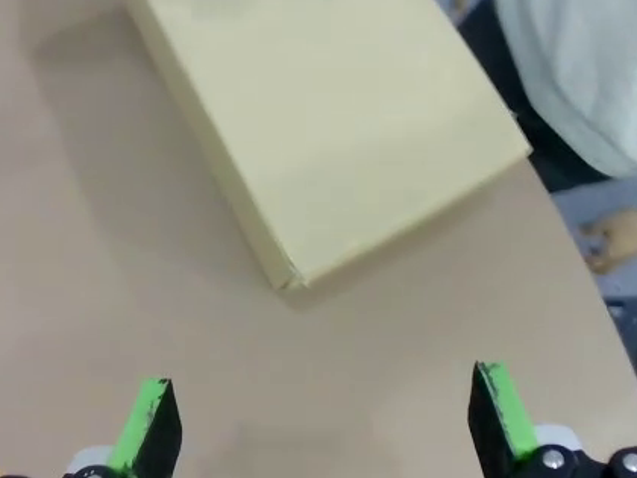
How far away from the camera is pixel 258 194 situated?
36.7 cm

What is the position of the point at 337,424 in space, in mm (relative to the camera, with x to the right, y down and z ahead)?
(18, 162, 464)

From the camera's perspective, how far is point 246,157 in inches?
14.58

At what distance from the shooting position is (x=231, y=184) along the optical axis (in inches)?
16.60

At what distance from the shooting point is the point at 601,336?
1.731ft

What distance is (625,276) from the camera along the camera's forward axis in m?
1.577

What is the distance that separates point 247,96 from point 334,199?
0.096m

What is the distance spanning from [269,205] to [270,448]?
0.219 meters

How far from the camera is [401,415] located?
0.475 m

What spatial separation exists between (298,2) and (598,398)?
48.5 centimetres

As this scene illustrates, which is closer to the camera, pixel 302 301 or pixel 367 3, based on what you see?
pixel 367 3

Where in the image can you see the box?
(313, 55)

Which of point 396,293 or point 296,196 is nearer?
point 296,196

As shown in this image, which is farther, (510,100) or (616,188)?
(616,188)

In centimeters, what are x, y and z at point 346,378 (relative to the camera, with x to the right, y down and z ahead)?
(2.5, 12.3, 47.3)

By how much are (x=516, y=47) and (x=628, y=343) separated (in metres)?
0.782

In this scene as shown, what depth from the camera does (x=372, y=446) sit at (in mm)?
465

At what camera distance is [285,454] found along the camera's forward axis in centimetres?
45.1
